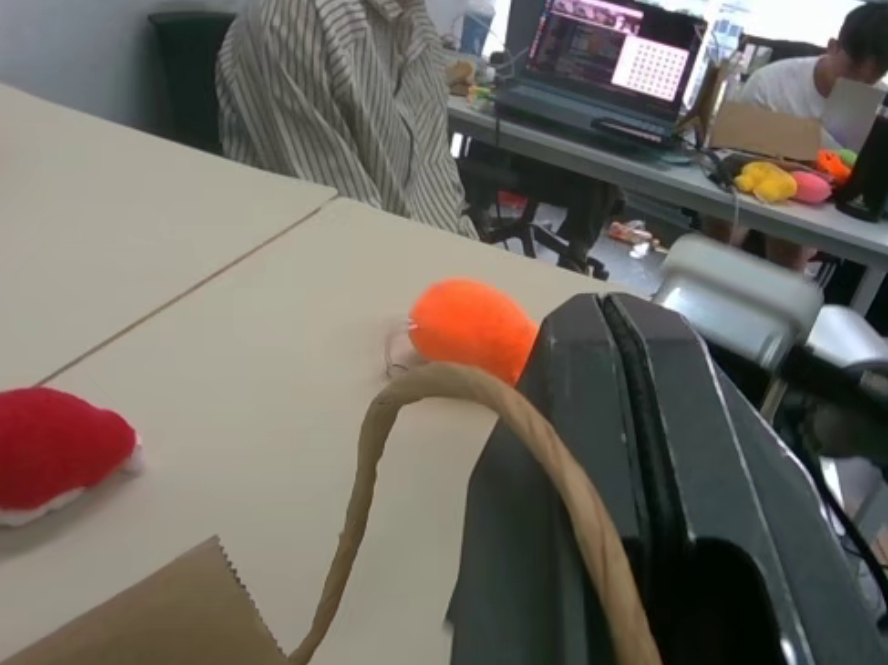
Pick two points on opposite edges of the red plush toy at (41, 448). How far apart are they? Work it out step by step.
Physical span ≈ 5.4 cm
Endpoints: (41, 388), (41, 516)
Apparent span = 516 − 388 = 128 px
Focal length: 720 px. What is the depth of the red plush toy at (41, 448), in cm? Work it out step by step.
Depth = focal length × physical span / apparent span = 720 × 5.4 / 128 = 30.4 cm
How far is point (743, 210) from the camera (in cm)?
117.4
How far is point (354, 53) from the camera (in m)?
0.921
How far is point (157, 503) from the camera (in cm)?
33.0
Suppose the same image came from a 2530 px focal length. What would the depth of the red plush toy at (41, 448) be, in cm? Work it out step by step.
Depth = focal length × physical span / apparent span = 2530 × 5.4 / 128 = 106.7 cm
